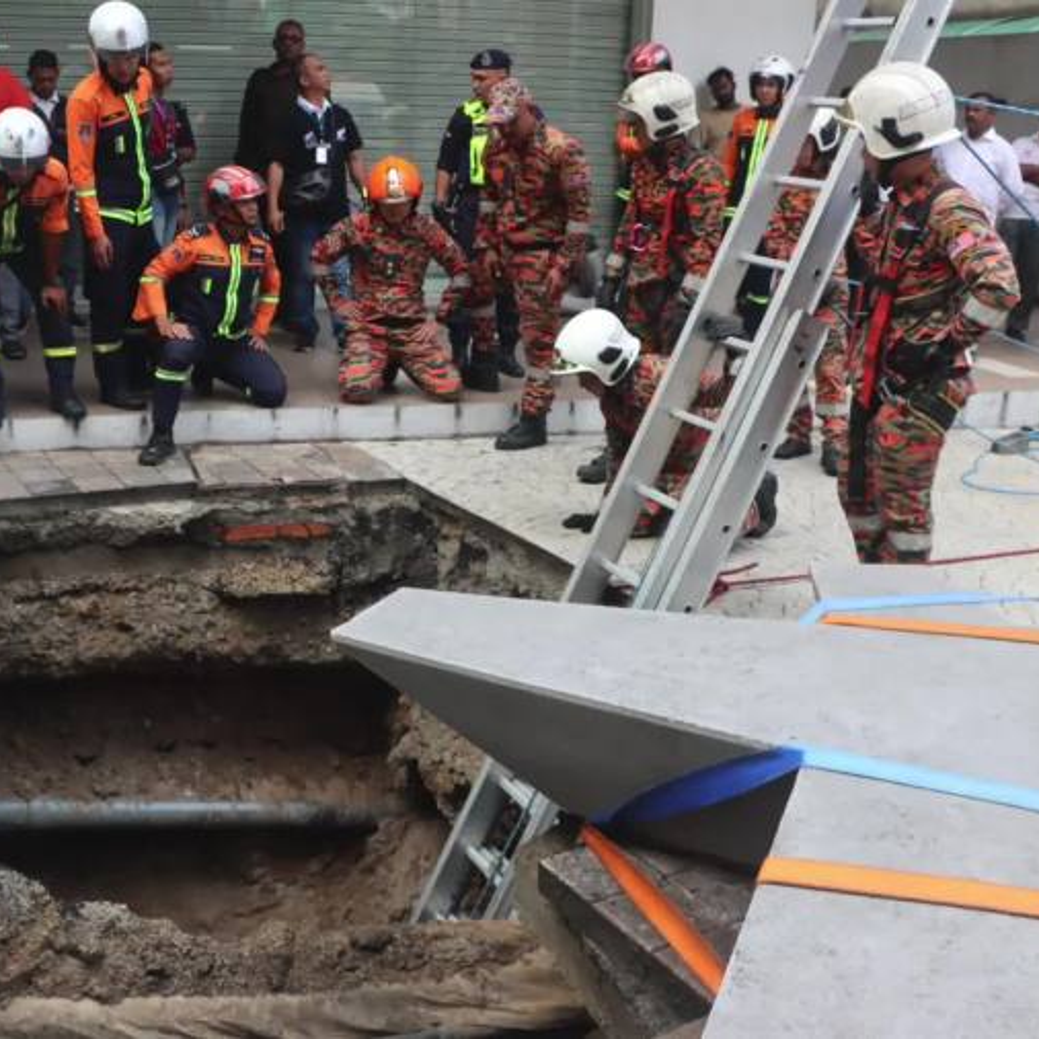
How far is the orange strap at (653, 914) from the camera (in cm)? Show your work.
Edges: (586, 825), (721, 987)
True size ≈ 40.9 cm
Apparent size = √((721 - 586)² + (987 - 825)²) = 211 px
Focal length ≈ 1360 px
Distance = focal length · true size / apparent size = 1360 · 40.9 / 211 = 263.6 cm
